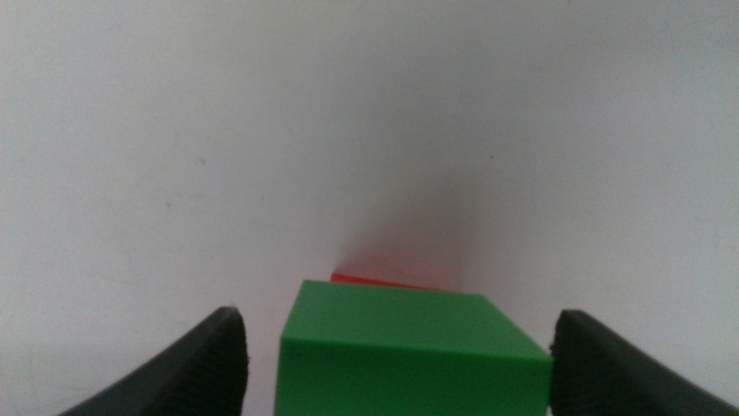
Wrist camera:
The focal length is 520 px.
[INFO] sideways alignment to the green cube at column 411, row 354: 0.002 meters right.
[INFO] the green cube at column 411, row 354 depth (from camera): 0.094 meters.
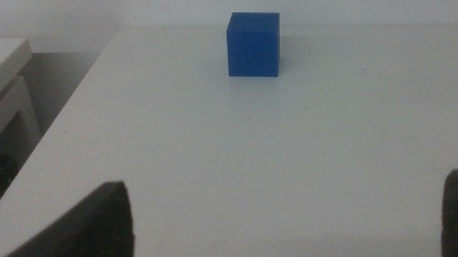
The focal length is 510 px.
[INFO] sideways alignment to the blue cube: 0.024 meters left.
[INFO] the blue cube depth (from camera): 0.512 meters.
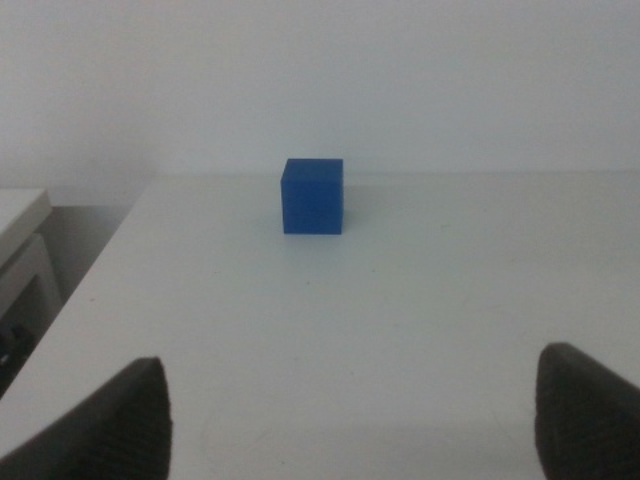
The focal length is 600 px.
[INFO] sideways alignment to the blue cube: 0.026 meters left.
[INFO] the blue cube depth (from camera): 0.514 meters.
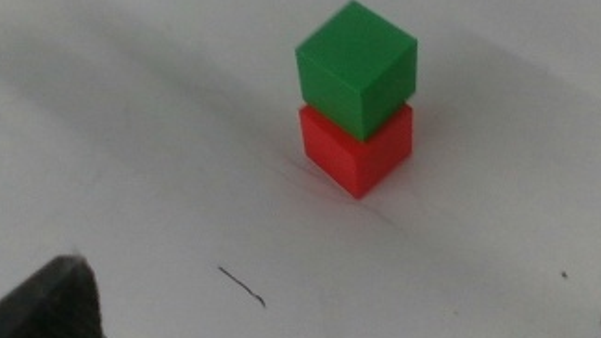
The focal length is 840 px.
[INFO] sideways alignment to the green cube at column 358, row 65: 0.021 meters right.
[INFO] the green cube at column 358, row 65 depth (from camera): 0.456 meters.
